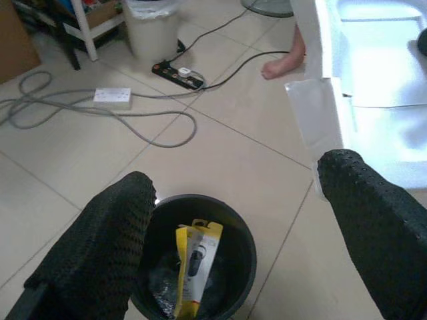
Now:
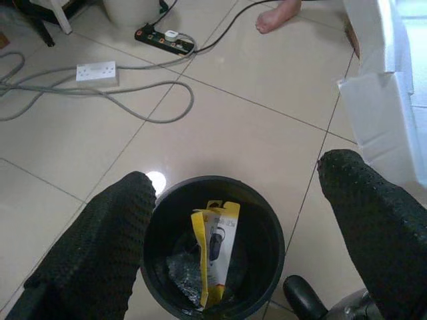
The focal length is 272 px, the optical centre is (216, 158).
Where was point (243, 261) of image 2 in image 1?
[221, 283]
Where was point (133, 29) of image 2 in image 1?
[151, 63]
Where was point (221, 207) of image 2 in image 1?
[206, 226]
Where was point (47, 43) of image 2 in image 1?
[74, 67]
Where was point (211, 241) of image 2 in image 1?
[191, 257]
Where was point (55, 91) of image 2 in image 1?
[73, 108]
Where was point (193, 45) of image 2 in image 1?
[202, 82]
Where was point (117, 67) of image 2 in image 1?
[132, 93]
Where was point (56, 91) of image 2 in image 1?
[74, 108]
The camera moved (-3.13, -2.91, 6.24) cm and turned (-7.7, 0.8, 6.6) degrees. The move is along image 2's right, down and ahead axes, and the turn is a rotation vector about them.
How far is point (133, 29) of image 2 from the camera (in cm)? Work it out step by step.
Same point in image 1: (151, 63)
Lens distortion: small
Without the rotation = (151, 63) rotated by (7.7, -0.8, -6.6) degrees = (130, 28)
Shift in x = 130 − 133 = -3 px, too small to triangulate
Depth ≈ 109.6 cm
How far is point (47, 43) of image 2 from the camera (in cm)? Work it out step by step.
Same point in image 1: (74, 67)
Lens distortion: small
Without the rotation = (74, 67) rotated by (7.7, -0.8, -6.6) degrees = (49, 42)
Shift in x = 49 − 47 = 2 px, too small to triangulate
Depth ≈ 102.4 cm
